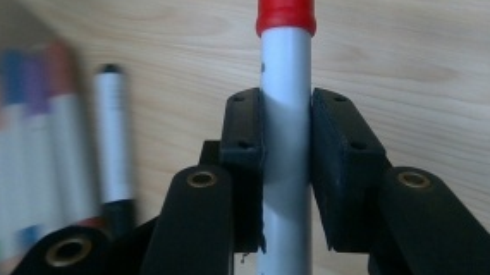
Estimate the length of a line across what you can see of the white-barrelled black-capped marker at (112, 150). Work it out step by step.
Physical span ≈ 1.8 cm
Edges: (99, 152), (130, 149)
Span in the image = sqrt((130 - 99)^2 + (152 - 149)^2) = 31 px
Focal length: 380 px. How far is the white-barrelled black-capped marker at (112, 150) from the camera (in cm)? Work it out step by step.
Depth = focal length * physical span / span in the image = 380 * 1.8 / 31 = 22.1 cm
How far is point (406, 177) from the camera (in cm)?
7.4
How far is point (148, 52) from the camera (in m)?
0.25
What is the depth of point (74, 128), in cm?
22.7
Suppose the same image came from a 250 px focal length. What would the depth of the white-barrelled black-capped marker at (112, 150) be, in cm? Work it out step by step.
Depth = focal length * physical span / span in the image = 250 * 1.8 / 31 = 14.5 cm
